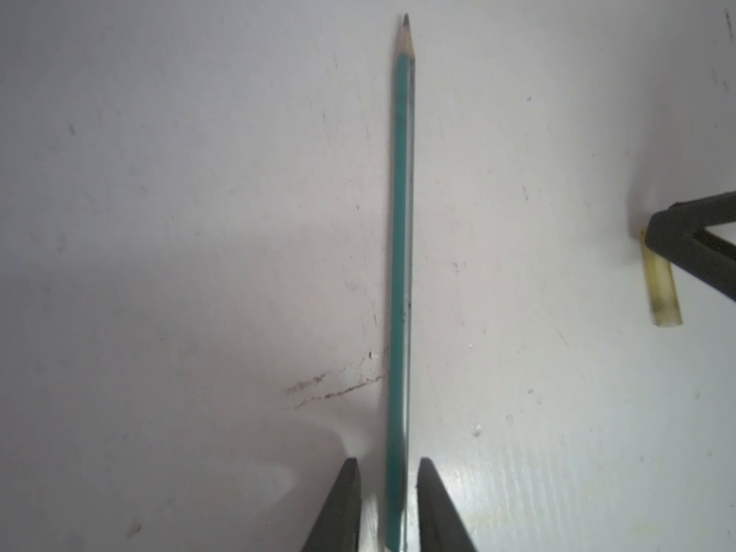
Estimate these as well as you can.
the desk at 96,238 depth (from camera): 0.083 metres.
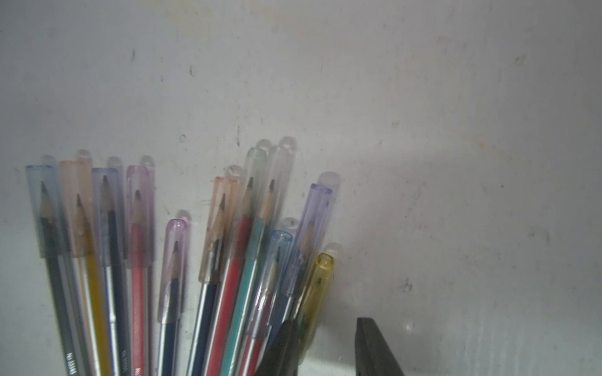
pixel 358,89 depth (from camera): 0.100 metres.
